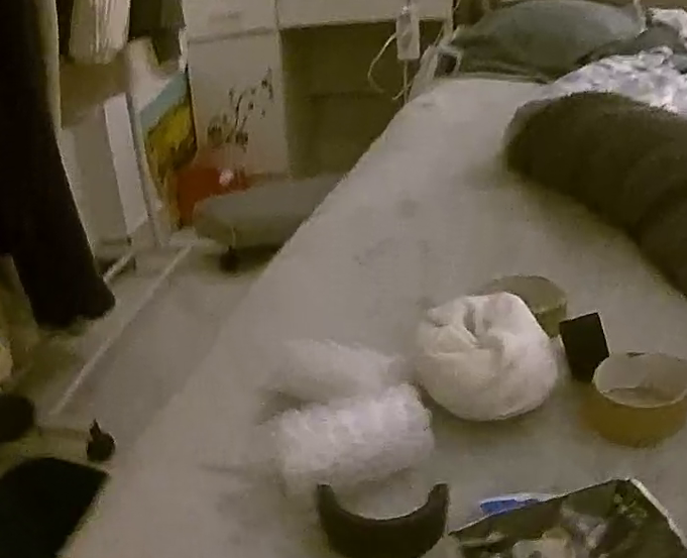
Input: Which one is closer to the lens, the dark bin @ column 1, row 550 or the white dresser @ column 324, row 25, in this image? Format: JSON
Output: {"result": "dark bin"}
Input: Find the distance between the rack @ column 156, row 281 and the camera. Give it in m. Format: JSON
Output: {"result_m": 1.392}
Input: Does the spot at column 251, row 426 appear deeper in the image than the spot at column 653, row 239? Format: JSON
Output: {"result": false}
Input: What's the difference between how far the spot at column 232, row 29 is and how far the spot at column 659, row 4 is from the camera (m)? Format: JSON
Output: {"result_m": 0.218}
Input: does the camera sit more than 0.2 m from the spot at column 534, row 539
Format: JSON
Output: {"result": false}
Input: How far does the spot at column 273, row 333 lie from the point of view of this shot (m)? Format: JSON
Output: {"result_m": 0.367}
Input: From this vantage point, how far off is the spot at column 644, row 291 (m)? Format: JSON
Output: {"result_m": 0.363}
